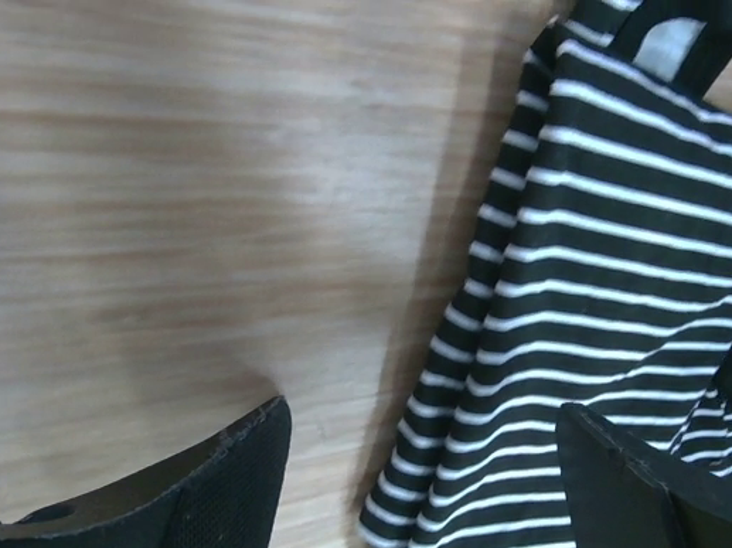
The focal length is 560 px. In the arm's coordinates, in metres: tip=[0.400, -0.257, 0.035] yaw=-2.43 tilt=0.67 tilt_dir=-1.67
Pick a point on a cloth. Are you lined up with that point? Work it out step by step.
Cloth: at (653, 232)
Spot straight below the gripper: (405, 391)
Offset right in the picture ≈ 0.071 m
Offset up in the picture ≈ 0.041 m
Picture right, in the arm's axes = (cos(yaw), sin(yaw)) = (cos(-2.43), sin(-2.43)) = (-0.757, -0.653)
Picture up, in the arm's axes = (-sin(yaw), cos(yaw)) = (0.653, -0.757)
Move = offset right * picture right + offset up * picture up = 0.071 * (-0.757, -0.653) + 0.041 * (0.653, -0.757) = (-0.027, -0.077) m
New position = tip + move = (0.400, -0.257) + (-0.027, -0.077) = (0.373, -0.334) m
Distance to move = sqrt((-0.027)^2 + (-0.077)^2) = 0.082 m
Lined up (within 0.02 m)? 0.082 >= 0.02, so no
